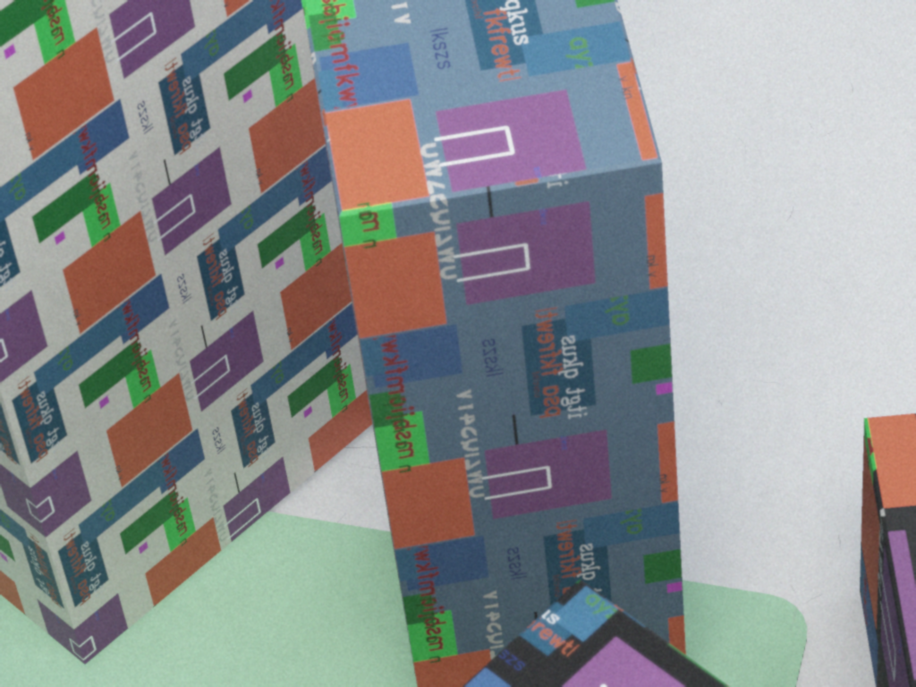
The z-distance from the camera to pixel x=614, y=489 is 70.7cm.
The z-distance from the camera to pixel x=631, y=117 is 63.6cm.
The z-distance from the camera to pixel x=592, y=147 is 63.2cm.
The z-distance from the camera to pixel x=67, y=273 is 70.6cm.
The z-distance from the camera to pixel x=911, y=676 is 68.8cm.
The z-distance from the camera to pixel x=479, y=12 is 66.1cm.
Looking through the camera, pixel x=480, y=224 is about 63.4cm away.
